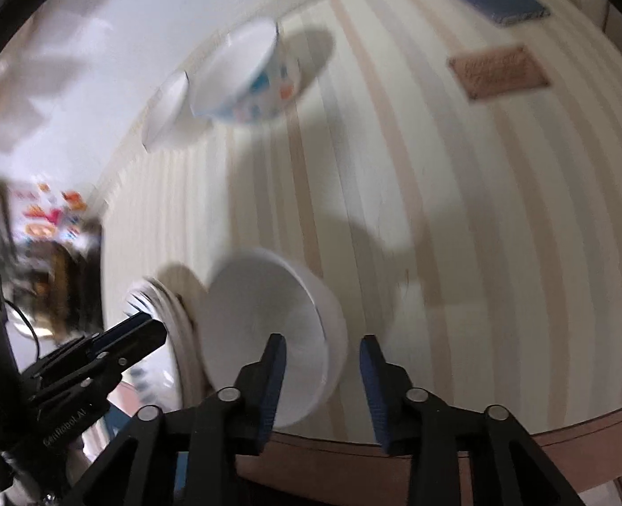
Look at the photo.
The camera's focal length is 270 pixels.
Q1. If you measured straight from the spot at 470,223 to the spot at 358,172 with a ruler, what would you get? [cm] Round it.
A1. 9 centimeters

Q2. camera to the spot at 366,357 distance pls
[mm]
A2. 99 millimeters

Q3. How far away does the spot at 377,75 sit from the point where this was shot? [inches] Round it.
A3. 7 inches

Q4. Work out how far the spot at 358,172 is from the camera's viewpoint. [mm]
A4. 190 millimeters

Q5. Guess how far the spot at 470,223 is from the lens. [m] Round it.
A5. 0.15 meters

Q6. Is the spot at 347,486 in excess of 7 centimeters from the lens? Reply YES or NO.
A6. YES

